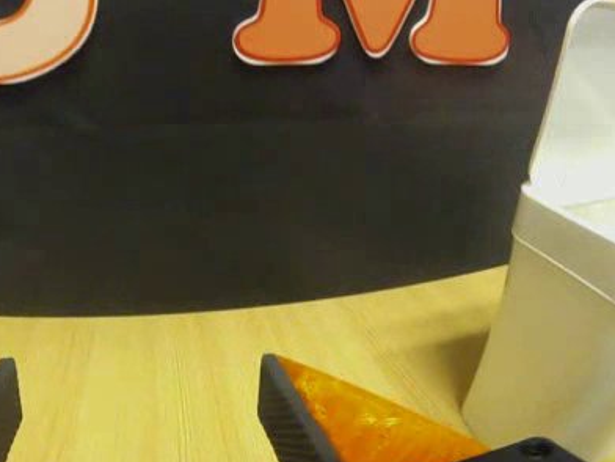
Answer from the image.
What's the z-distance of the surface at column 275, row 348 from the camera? Maybe 61.4 centimeters.
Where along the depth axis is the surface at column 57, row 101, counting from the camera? I'd estimate 43.7 centimeters.
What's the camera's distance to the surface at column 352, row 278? 67.9 centimeters from the camera.
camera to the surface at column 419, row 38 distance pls Depth: 52.3 centimeters.
